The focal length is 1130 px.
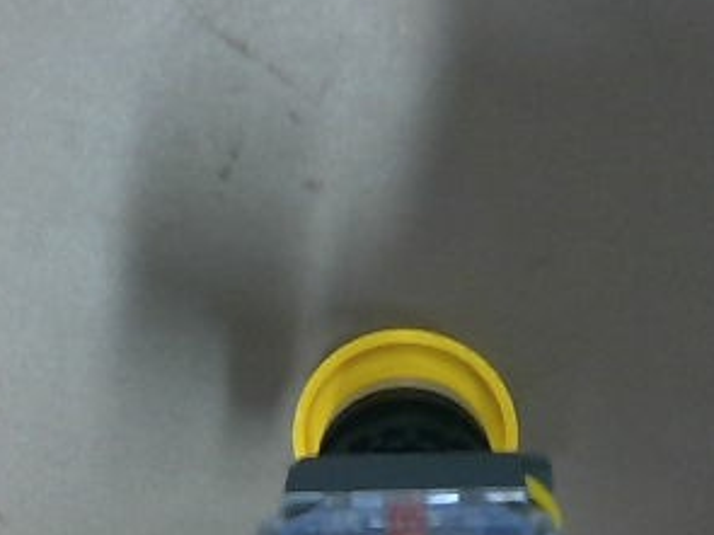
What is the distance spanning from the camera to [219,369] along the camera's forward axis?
20.3 cm

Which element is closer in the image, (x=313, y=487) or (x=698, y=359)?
(x=313, y=487)

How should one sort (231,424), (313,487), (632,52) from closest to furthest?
(313,487)
(632,52)
(231,424)

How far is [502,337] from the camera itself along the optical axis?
0.197 metres

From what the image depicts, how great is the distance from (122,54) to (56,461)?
76 mm

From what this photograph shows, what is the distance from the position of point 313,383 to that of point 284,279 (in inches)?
0.75

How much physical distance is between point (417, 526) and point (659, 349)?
6.9 cm

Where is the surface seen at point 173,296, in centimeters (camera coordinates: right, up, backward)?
(-3.2, -0.5, -20.0)

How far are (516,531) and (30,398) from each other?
10.0 cm

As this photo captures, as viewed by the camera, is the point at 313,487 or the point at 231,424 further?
the point at 231,424

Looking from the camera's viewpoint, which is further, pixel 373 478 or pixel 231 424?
pixel 231 424

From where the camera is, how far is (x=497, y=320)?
19.6cm

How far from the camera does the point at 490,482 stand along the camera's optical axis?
0.147m

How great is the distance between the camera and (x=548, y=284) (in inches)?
7.64

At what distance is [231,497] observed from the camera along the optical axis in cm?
21.1

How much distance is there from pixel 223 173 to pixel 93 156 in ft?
0.074

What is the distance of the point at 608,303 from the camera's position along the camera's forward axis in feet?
0.637

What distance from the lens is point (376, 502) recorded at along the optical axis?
146 millimetres

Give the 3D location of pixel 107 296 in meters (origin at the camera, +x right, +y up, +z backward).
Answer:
(-0.044, -0.005, -0.201)

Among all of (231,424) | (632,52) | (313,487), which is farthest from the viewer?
(231,424)

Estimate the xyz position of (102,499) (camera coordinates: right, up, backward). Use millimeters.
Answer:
(-47, -42, -212)

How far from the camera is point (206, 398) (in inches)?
8.08
